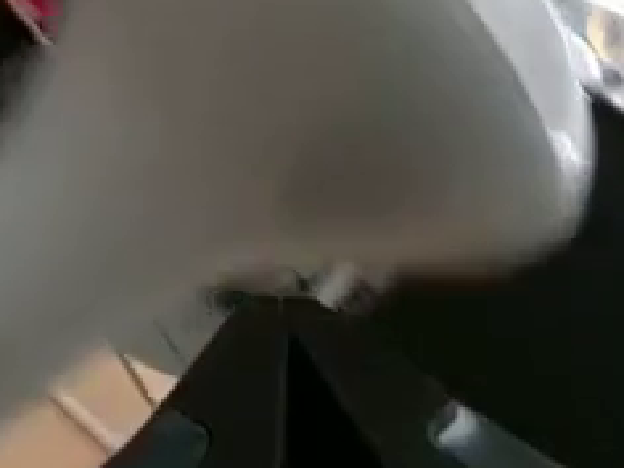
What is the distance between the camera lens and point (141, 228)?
114 millimetres

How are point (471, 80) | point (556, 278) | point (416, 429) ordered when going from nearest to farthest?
point (416, 429) < point (471, 80) < point (556, 278)

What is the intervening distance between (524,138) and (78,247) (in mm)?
60

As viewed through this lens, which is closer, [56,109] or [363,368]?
[363,368]

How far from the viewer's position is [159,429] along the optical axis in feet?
0.23

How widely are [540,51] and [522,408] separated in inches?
45.59

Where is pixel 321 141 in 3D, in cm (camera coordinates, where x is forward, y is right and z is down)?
(10.9, 0.1, -1.2)

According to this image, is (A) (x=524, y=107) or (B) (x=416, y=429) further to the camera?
(A) (x=524, y=107)

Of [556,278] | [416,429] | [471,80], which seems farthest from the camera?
[556,278]

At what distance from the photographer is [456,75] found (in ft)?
0.33

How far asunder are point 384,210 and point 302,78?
0.02 meters

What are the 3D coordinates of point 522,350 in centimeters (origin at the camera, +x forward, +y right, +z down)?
(124.7, 28.5, 15.9)

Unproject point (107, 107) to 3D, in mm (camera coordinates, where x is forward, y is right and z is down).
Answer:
(109, -27, -17)

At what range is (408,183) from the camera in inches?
4.35

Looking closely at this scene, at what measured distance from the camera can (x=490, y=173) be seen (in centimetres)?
10.9

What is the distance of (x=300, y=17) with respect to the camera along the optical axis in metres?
0.10

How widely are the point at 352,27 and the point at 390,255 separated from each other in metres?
0.03

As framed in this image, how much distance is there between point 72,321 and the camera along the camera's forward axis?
120mm

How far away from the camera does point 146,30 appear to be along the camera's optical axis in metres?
0.10

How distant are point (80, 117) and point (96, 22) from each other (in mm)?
13

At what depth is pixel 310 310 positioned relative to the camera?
10.1 cm

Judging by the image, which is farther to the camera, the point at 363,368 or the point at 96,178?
the point at 96,178

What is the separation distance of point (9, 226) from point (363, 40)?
0.181ft
